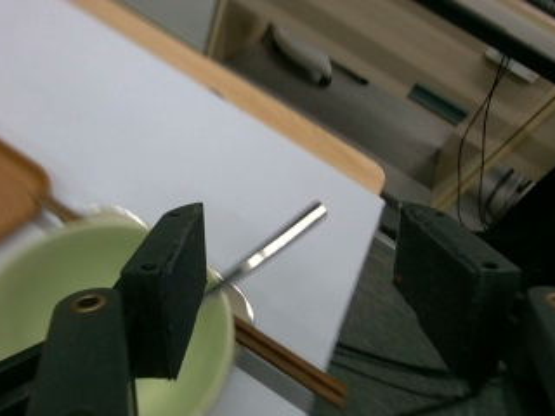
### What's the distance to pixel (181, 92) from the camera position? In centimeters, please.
42.9cm.

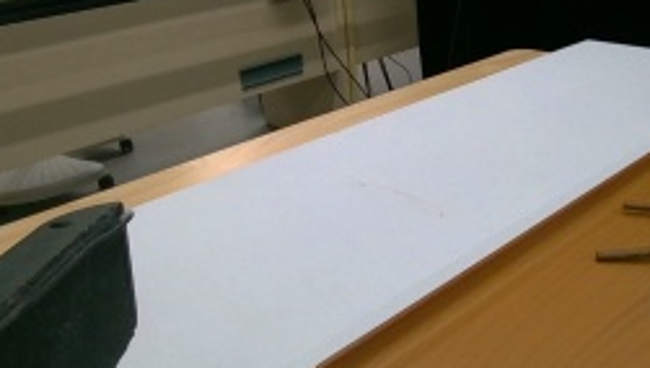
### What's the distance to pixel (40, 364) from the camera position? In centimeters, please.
6.7cm.

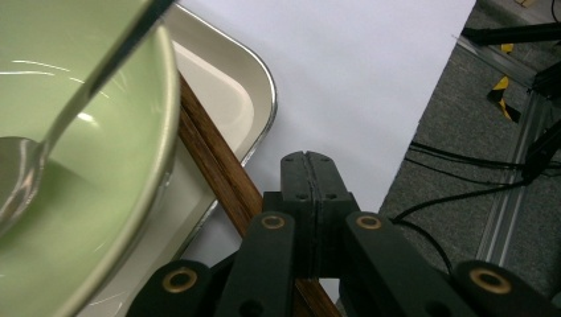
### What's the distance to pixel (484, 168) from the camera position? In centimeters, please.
88.5cm.

